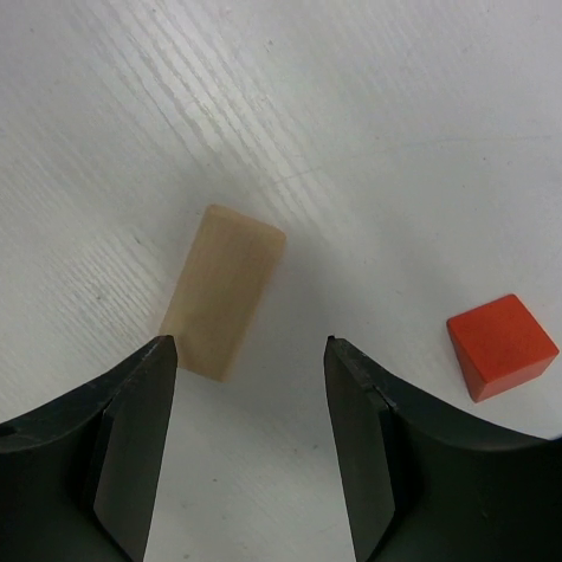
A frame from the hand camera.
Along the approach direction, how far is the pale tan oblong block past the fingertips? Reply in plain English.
Projected onto the approach axis, the distance from the fingertips to the pale tan oblong block comes to 29 mm.
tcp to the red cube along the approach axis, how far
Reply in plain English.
The axial distance from the jaws to the red cube is 14 mm.
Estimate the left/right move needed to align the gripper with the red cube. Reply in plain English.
The side-to-side move that centers the gripper on the red cube is 95 mm to the right.
